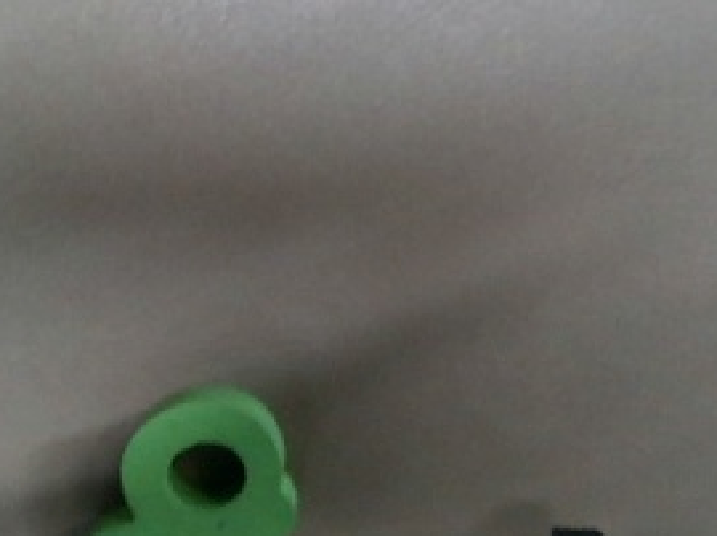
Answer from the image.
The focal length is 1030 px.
pixel (x=381, y=375) camera distance: 0.163 metres.
pixel (x=94, y=436) distance to camera: 0.163 metres.
range to pixel (x=75, y=88): 0.152 metres.
pixel (x=609, y=330) z distance from camera: 0.162 metres.
pixel (x=439, y=70) camera range: 0.153 metres.
